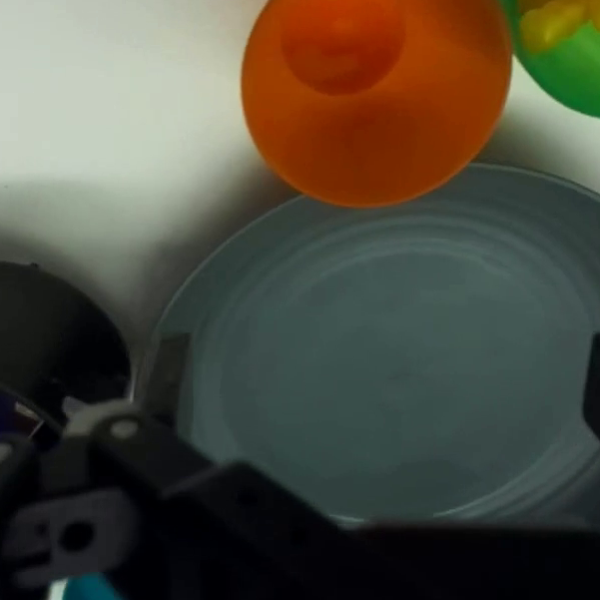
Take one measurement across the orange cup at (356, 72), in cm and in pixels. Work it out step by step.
Actual size ≈ 7.8 cm
Edge pixels: (242, 72), (509, 72)
Apparent size = 509 − 242 = 267 px
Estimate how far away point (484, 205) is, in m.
0.306
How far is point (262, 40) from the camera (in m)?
0.208
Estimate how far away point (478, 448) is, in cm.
37.8
